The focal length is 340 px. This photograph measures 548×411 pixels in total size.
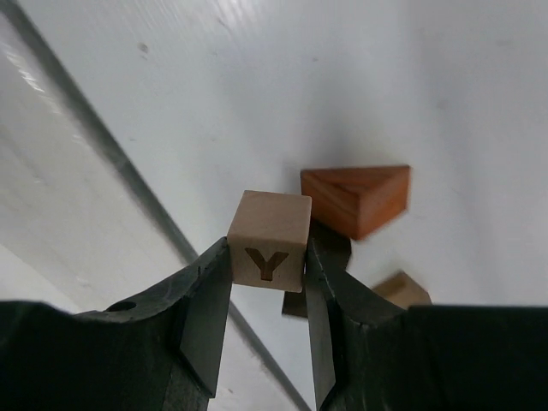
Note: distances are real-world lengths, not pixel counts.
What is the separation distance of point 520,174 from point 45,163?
0.282 metres

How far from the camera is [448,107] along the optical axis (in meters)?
0.171

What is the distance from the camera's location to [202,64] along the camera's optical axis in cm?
17.4

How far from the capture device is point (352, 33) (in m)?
0.159

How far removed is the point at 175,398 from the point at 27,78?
0.194 meters

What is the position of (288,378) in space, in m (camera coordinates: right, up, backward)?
(0.007, -0.159, -0.305)

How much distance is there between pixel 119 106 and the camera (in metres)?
0.191

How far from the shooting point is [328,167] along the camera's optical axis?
0.195 m

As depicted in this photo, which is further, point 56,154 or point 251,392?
point 251,392

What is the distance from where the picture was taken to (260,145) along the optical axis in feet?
0.635

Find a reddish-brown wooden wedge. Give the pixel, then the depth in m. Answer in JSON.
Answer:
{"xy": [355, 199], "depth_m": 0.170}

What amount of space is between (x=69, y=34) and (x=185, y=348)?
0.179 metres

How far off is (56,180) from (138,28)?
0.371ft

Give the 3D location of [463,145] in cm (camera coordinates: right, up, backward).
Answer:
(9.9, 3.1, -18.0)

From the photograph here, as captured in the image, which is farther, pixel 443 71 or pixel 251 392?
pixel 251 392

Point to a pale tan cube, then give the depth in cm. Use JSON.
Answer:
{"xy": [268, 241], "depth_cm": 12.7}

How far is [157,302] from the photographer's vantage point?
7.8cm

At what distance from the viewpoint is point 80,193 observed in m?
0.219

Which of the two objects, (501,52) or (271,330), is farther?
(271,330)
